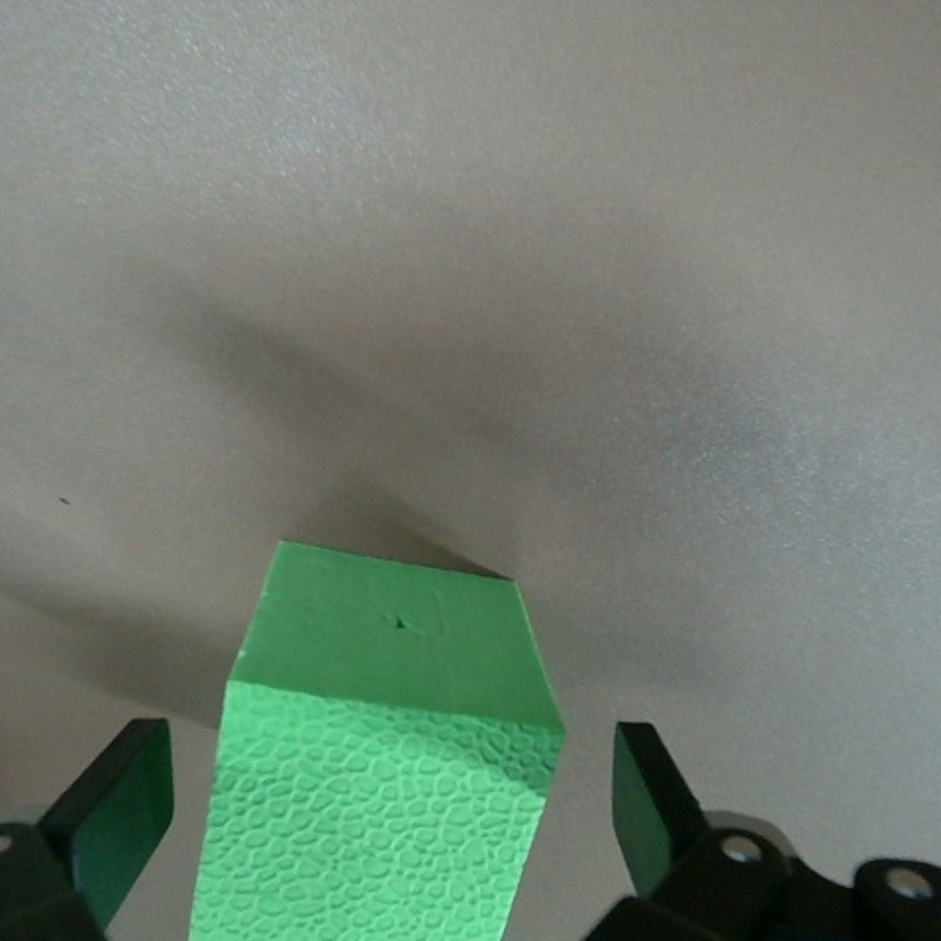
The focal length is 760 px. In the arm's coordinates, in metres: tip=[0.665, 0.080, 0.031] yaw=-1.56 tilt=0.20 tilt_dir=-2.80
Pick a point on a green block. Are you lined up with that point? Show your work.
Green block: pixel (385, 765)
Spot straight below the gripper: (391, 766)
Offset right in the picture ≈ -0.001 m
Offset up in the picture ≈ 0.019 m
Picture right, in the arm's axes = (cos(yaw), sin(yaw)) = (cos(-1.56), sin(-1.56)) = (0.011, -1.000)
Picture up, in the arm's axes = (-sin(yaw), cos(yaw)) = (1.000, 0.011)
Move = offset right × picture right + offset up × picture up = -0.001 × (0.011, -1.000) + 0.019 × (1.000, 0.011) = (0.019, 0.001) m
New position = tip + move = (0.665, 0.080) + (0.019, 0.001) = (0.684, 0.081) m
Length of the move = √(0.019² + 0.001²) = 0.019 m
Lined up (within 0.02 m)? 0.019 < 0.02, so yes
